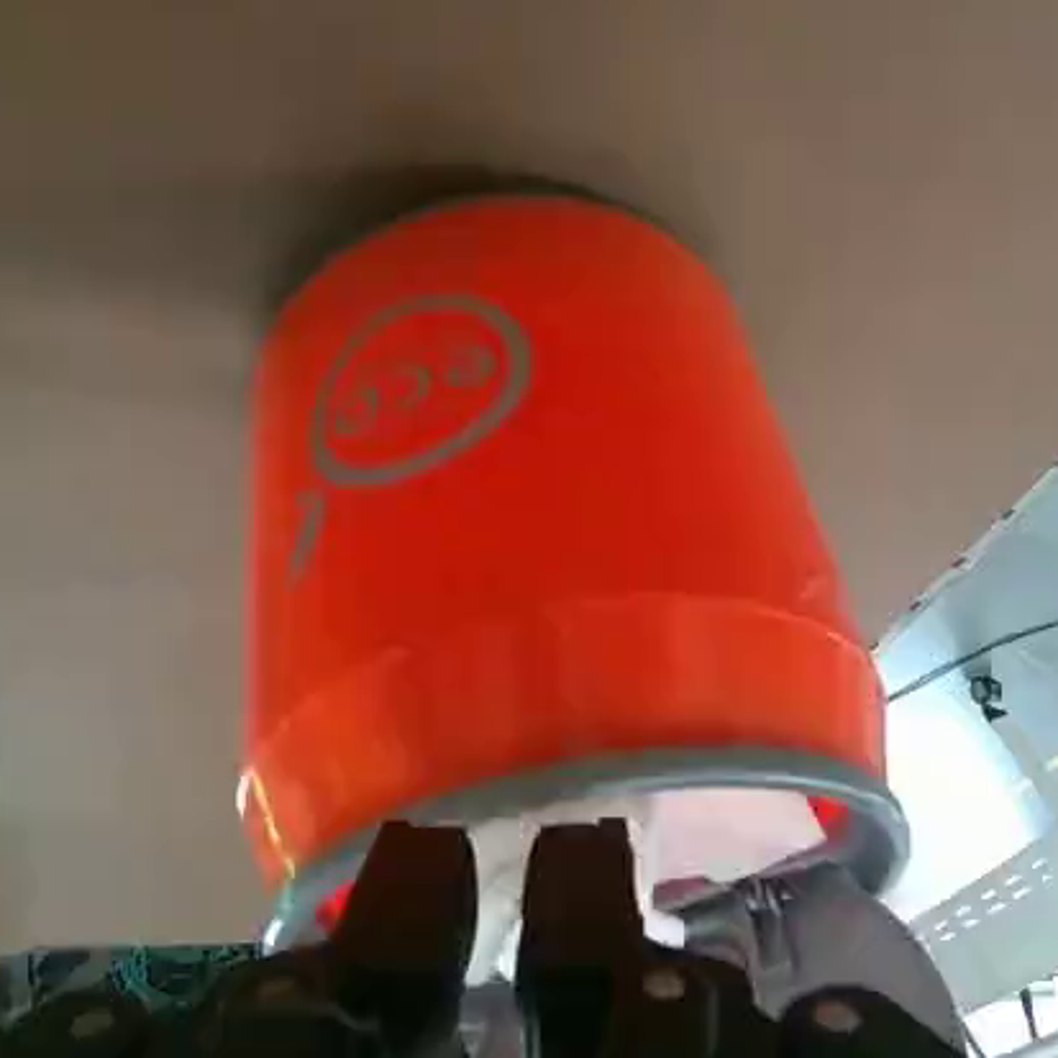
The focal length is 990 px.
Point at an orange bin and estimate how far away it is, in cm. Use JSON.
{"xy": [546, 582], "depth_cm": 21.3}
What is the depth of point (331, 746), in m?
0.215
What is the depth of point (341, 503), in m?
0.247
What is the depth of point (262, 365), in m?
0.324
